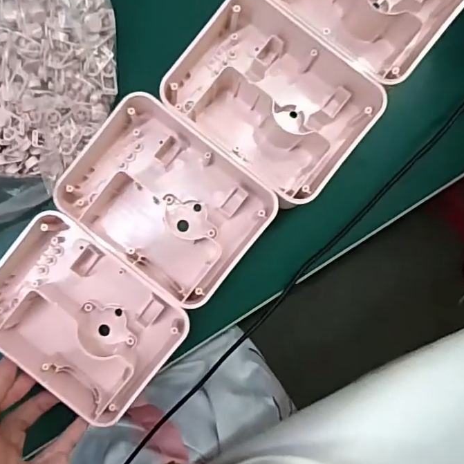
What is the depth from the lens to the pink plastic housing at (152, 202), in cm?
31.0
